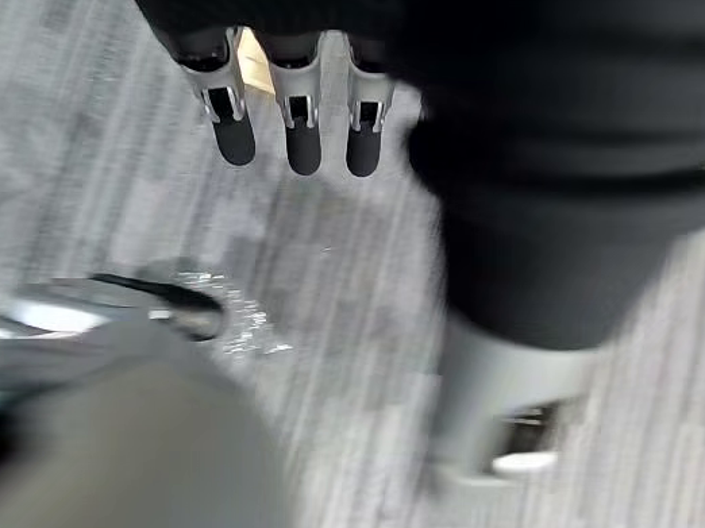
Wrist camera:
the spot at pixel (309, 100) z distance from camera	14.8 centimeters.
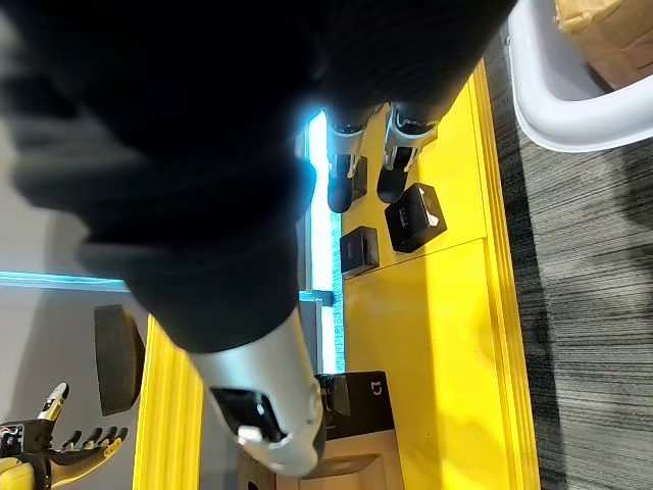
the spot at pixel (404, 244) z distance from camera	61.9 centimeters.
